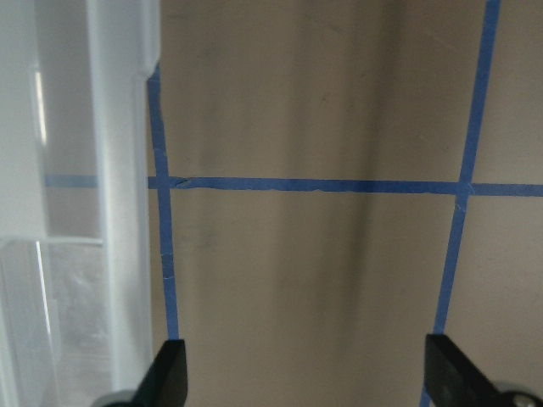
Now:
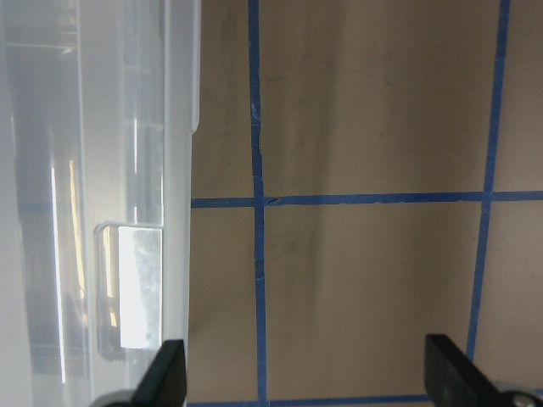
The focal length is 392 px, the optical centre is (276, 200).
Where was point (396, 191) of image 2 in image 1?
[343, 176]
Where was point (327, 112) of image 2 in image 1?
[251, 66]
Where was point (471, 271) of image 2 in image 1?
[436, 281]
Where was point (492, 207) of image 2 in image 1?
[469, 202]
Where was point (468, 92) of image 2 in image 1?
[448, 46]
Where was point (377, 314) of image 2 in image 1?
[315, 324]
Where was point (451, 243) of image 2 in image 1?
[413, 246]
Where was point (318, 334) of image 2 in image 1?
[243, 344]
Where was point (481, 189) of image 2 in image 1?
[456, 179]
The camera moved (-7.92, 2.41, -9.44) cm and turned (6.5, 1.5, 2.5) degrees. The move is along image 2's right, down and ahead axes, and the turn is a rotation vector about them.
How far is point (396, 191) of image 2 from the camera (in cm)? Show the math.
In image 1: (343, 176)
Lens distortion: small
Without the rotation = (343, 176) rotated by (-6.5, -1.5, -2.5) degrees = (332, 218)
Parallax in x = 332 - 396 = -64 px
Pixels from centre = 332 - 276 = 56 px
Depth = (focal length * move right - pixels from centre * move ahead) / parallax = (392 * (-7.92) - 56 * (-9.44)) / (-64) = (-3104.64 - (-528.64)) / (-64) = -2576 / (-64) = 40.2 cm
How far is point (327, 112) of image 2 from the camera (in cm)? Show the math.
In image 1: (251, 66)
Lens distortion: small
Without the rotation = (251, 66) rotated by (-6.5, -1.5, -2.5) degrees = (237, 115)
Parallax in x = 237 - 327 = -90 px
Pixels from centre = 237 - 276 = -39 px
Depth = (focal length * move right - pixels from centre * move ahead) / parallax = (392 * (-7.92) - (-39) * (-9.44)) / (-90) = (-3104.64 - 368.16) / (-90) = -3472.8 / (-90) = 38.6 cm
